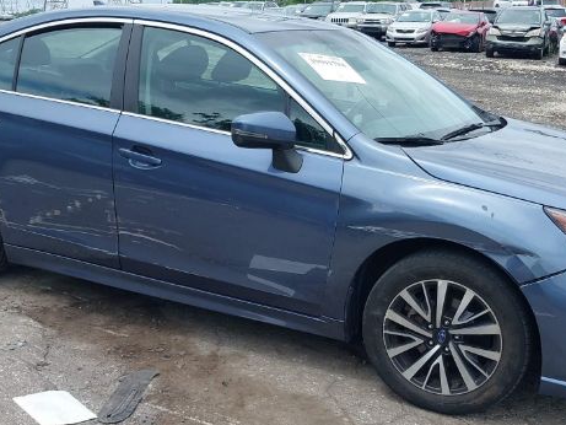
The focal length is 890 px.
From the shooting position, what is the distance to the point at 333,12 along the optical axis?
129 ft

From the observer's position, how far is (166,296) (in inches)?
179

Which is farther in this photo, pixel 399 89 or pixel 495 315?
pixel 399 89

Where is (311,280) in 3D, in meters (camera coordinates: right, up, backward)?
(0.13, -0.31, -4.03)

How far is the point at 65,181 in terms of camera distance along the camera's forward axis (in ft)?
15.3

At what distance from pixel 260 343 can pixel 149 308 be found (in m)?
0.80

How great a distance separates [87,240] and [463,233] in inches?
80.6

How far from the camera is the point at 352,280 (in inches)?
155

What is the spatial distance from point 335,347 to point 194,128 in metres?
1.33

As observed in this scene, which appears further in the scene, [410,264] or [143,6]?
[143,6]

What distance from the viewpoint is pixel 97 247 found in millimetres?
4646

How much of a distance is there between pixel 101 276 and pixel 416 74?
83.4 inches

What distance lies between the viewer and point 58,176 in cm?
470

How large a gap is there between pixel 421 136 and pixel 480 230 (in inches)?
32.3

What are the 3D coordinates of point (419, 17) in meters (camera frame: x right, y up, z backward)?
(5.13, 7.30, -33.37)

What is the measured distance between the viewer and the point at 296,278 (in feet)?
13.3

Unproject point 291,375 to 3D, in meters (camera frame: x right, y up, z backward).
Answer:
(0.04, -0.78, -4.21)

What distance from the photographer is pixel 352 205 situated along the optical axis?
12.7ft

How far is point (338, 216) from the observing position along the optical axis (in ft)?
12.8

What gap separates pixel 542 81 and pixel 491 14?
21.1 meters
